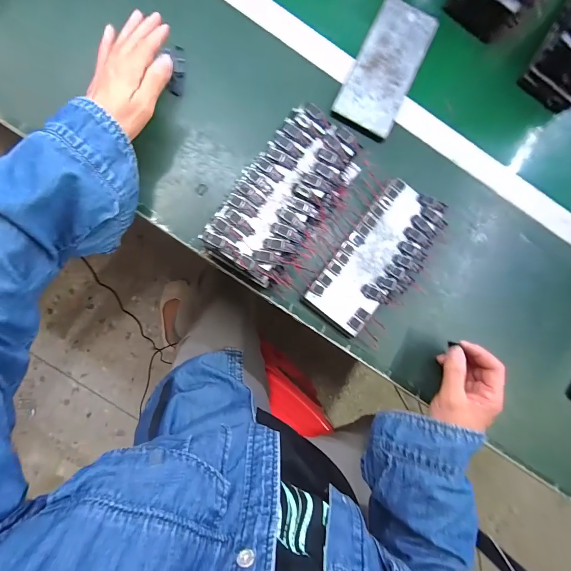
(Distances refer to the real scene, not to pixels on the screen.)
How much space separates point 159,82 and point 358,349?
0.385 metres

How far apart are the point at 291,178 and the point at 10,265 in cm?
28.9

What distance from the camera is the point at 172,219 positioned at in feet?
1.282

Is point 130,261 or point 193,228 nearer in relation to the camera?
point 193,228

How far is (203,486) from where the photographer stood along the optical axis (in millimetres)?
226

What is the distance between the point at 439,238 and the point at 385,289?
280 millimetres

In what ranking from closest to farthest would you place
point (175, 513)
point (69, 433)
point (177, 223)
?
point (175, 513) → point (177, 223) → point (69, 433)

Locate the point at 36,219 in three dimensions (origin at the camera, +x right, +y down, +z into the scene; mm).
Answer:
(-227, -60, 273)

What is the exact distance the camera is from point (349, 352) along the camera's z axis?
41.9 centimetres

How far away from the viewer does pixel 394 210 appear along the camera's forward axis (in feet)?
1.401

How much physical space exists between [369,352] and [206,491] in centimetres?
26.3

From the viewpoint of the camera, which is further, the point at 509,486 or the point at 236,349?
the point at 509,486

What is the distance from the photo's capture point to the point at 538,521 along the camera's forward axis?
3.713ft

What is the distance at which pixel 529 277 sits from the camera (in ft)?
1.655

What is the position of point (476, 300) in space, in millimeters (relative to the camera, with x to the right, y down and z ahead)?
(329, 25, 595)

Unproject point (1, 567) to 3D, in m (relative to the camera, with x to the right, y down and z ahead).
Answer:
(-0.139, 0.137, 0.143)

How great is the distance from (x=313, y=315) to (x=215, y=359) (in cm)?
22.9

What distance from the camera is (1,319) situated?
26.4 cm

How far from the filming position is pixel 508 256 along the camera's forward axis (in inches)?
20.82

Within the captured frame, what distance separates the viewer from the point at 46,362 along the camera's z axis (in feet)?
3.158

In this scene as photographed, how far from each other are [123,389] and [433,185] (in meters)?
1.015

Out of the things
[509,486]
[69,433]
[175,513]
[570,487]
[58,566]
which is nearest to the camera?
[58,566]
